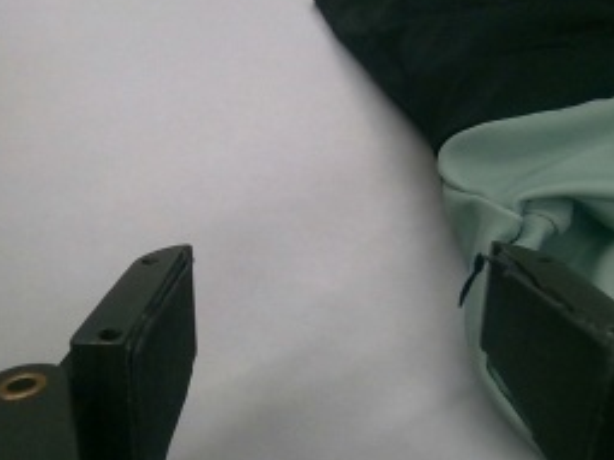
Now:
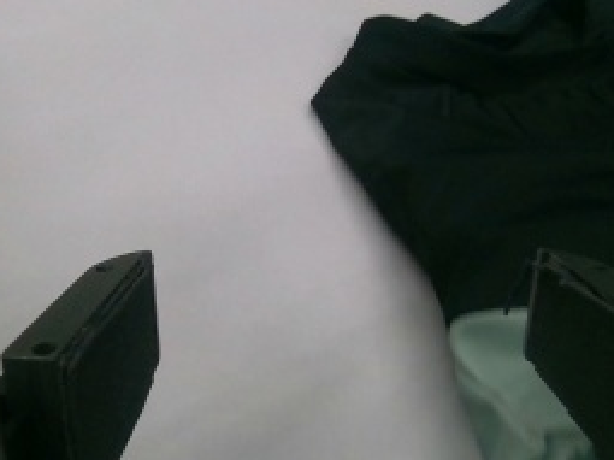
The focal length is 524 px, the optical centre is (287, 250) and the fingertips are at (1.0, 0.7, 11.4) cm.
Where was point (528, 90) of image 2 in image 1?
out of view
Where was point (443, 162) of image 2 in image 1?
[437, 19]
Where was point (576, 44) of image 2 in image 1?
out of view
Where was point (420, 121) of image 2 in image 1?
out of view
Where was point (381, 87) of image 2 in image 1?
out of view
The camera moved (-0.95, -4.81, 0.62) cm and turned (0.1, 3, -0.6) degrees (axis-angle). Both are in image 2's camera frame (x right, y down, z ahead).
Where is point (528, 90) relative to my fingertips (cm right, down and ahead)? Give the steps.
Match in image 1: out of view, so can't triangulate
Estimated depth ≈ 22.4 cm
Right of the camera = (x - centre x) * depth / focal length = (528 - 287) * 22.4 / 524 = 10.3 cm
Down from the camera = (y - centre y) * depth / focal length = (90 - 250) * 22.4 / 524 = -6.8 cm
From the fingertips = (right, down, depth) - fingertips = (10.3, -6.8, 22.4) - (1.0, 0.7, 11.4) = (9.3, -7.5, 11.0) cm
Between the fingers? no
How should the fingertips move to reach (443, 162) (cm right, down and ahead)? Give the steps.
Match in image 1: (437, 19)
Lens distortion: small
Corrected for the turn = (437, 19) rotated by (-0.1, -3, 0.6) degrees = (410, 25)
Shift in y = 25 - 162 = -137 px
Pixels from centre = 25 - 250 = -225 px
Depth = (focal length * move down - pixels from centre * move ahead) / shift = (524 * (-4.81) - (-225) * 0.62) / (-137) = (-2520.44 - (-139.5)) / (-137) = -2380.94 / (-137) = 17.4 cm
Right of the camera = (x - centre x) * depth / focal length = (443 - 287) * 17.4 / 524 = 5.2 cm
Down from the camera = (y - centre y) * depth / focal length = (162 - 250) * 17.4 / 524 = -2.9 cm
From the fingertips = (right, down, depth) - fingertips = (5.2, -2.9, 17.4) - (1.0, 0.7, 11.4) = (4.2, -3.6, 6.0) cm
Between the fingers? no
